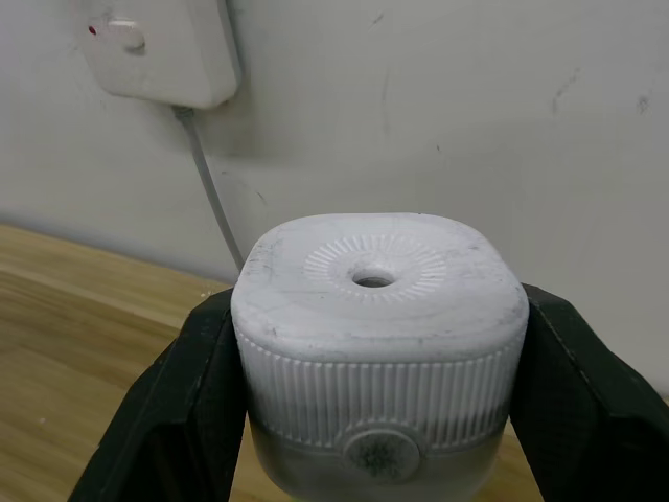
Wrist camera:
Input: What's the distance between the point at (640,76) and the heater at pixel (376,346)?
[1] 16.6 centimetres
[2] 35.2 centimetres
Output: 1
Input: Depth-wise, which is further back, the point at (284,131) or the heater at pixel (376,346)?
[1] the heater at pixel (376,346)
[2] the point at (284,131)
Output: 2
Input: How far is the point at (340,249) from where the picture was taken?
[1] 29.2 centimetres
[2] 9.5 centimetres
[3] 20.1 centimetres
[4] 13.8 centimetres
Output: 2
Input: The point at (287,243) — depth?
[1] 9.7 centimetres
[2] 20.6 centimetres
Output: 1
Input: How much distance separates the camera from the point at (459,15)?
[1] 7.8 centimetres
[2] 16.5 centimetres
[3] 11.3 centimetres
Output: 2
